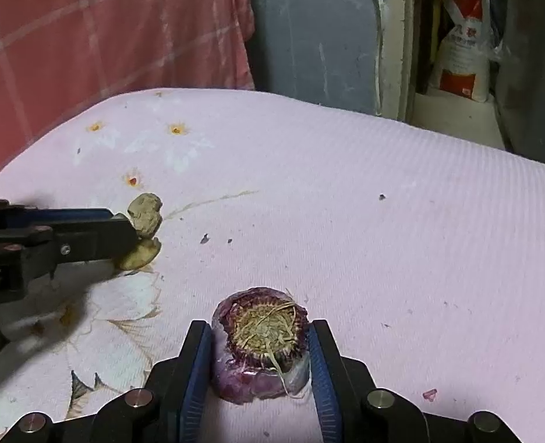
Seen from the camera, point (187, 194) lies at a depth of 188 millimeters.
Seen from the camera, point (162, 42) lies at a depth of 386 millimeters.
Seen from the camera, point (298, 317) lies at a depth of 113 millimeters.
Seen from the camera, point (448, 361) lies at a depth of 104 millimeters.
